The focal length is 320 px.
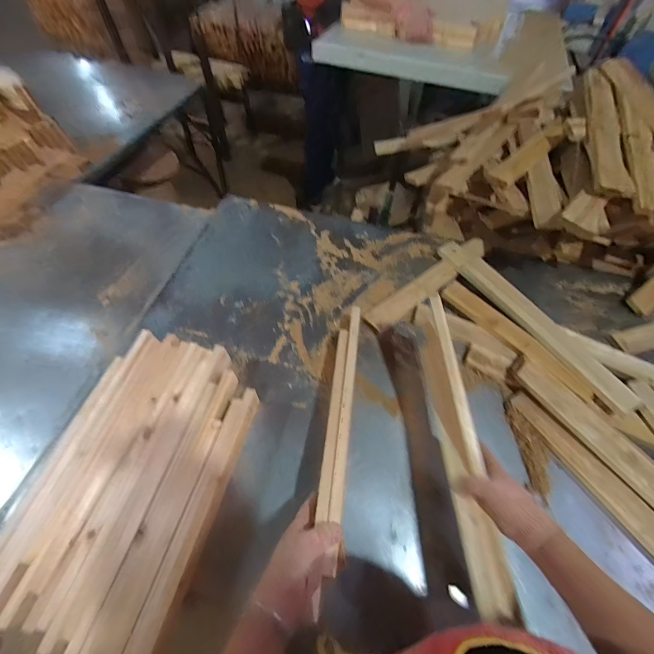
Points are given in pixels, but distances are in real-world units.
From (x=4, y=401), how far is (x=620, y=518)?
4.324ft

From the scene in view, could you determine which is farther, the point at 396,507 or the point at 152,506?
the point at 396,507

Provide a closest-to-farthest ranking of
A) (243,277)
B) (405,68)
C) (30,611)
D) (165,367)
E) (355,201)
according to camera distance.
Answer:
(30,611) → (165,367) → (243,277) → (405,68) → (355,201)

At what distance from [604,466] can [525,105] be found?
1.084 metres

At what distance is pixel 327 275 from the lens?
3.129 ft

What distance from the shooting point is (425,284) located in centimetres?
93.5

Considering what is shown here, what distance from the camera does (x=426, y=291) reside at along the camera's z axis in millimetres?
916

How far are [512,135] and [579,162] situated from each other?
0.266 meters

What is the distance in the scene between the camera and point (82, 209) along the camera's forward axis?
1.081 metres

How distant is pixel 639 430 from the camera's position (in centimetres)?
68.5

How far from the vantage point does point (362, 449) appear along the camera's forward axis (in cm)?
67.2

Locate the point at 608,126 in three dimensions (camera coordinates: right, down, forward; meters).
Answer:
(0.778, -0.552, 0.883)

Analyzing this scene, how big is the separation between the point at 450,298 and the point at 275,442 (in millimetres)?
595

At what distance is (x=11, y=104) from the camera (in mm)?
1016

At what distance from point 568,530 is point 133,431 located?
0.853 m

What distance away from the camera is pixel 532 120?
107.9 centimetres

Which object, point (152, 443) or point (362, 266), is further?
point (362, 266)

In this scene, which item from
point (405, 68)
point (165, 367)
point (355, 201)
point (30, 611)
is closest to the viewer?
point (30, 611)

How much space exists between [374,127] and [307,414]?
1.958 m

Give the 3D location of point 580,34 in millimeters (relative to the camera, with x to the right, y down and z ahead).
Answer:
(1451, -1662, 1850)

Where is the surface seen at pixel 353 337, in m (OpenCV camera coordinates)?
(0.064, 0.026, 0.748)

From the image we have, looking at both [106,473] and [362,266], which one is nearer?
[106,473]

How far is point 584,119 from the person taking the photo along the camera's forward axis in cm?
93.6
